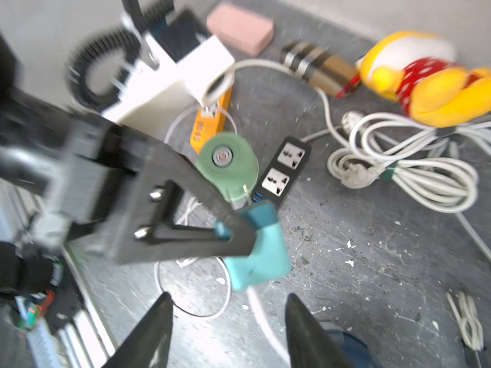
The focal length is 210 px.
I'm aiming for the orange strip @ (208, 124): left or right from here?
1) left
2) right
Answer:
1) left
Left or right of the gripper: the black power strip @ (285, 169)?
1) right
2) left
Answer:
1) right
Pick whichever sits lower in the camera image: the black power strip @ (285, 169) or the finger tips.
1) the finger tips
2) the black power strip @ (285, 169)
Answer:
1) the finger tips
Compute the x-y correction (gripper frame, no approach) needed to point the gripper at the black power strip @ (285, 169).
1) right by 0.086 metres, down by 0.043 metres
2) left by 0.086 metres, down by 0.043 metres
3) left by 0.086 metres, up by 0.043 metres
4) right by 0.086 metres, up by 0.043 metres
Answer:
1) right by 0.086 metres, down by 0.043 metres
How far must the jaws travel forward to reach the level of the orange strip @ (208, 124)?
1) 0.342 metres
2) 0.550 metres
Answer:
1) 0.342 metres
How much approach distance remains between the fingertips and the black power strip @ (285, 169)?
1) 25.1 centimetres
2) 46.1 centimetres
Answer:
1) 25.1 centimetres
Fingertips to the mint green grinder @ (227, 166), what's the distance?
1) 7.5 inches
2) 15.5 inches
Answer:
1) 7.5 inches
